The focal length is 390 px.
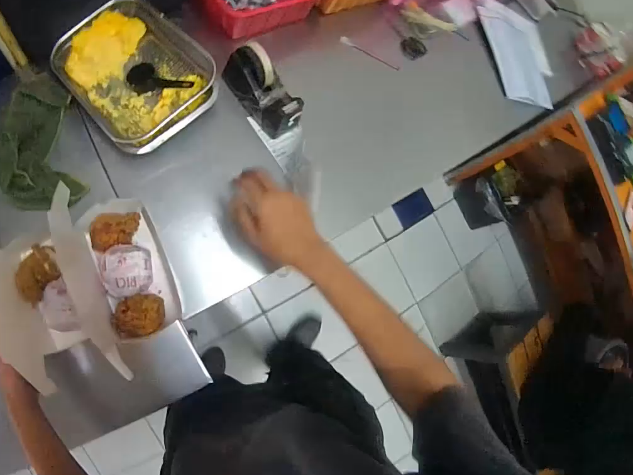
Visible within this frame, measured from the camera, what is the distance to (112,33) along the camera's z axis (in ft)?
1.852

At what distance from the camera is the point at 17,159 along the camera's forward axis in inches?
18.95

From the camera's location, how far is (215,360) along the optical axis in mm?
1316

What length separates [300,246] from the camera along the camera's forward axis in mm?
470

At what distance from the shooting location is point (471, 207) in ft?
5.466

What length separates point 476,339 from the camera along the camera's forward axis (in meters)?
1.646

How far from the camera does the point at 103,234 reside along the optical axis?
500 mm

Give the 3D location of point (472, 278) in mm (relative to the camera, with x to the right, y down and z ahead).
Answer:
(710, 179, 1651)

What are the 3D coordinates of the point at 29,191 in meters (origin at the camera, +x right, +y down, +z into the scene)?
(-0.444, -0.076, 0.484)

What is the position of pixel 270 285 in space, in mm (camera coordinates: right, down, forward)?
(-176, 183, 1476)

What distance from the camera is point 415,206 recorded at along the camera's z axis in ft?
5.504

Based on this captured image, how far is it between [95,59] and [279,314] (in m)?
1.076

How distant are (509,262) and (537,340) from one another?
596 millimetres

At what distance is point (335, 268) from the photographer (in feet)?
1.527
